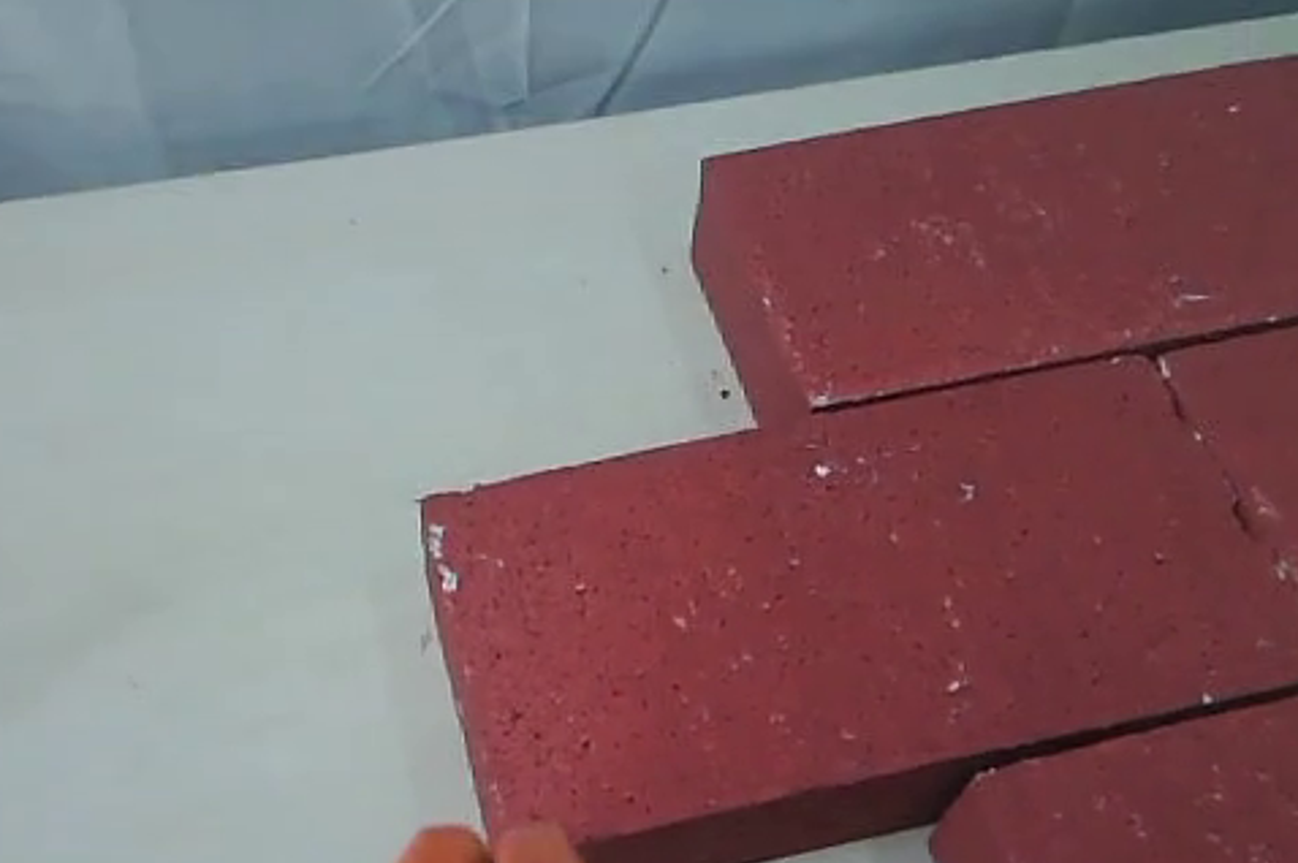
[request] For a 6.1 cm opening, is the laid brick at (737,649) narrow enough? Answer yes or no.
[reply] no
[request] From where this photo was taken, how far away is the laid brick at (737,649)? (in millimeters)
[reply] approximately 379 mm
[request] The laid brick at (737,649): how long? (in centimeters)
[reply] approximately 23.5 cm
